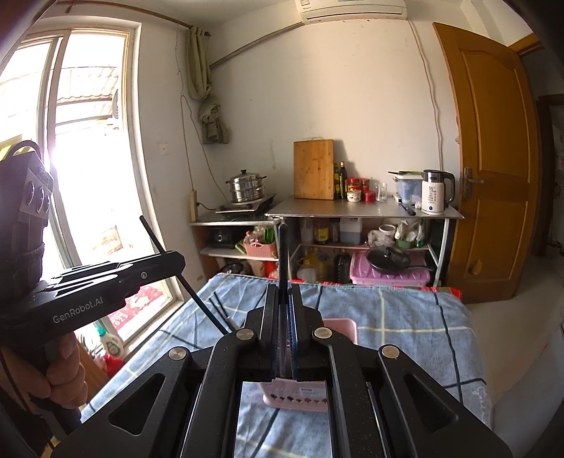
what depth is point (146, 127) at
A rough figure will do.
about 110 cm
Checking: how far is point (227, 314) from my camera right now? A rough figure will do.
about 54 cm
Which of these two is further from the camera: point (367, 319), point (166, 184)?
point (166, 184)
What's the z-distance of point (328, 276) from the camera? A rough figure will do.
about 173 cm
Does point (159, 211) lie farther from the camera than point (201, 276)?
no
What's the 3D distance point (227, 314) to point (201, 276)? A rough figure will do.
about 129 cm
